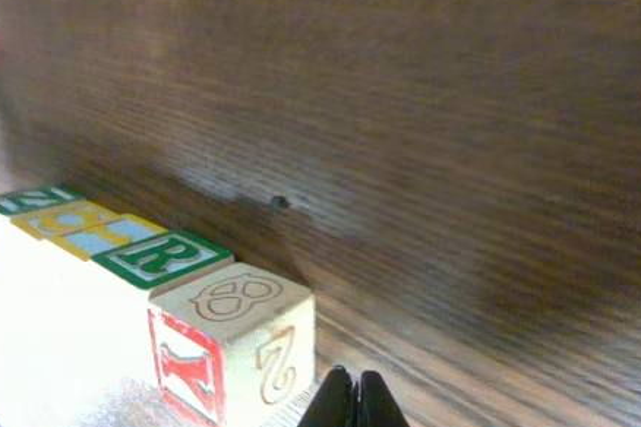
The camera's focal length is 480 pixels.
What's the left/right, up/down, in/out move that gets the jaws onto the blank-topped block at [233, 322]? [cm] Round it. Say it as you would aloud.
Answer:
Three centimetres to the left, zero centimetres up and two centimetres forward.
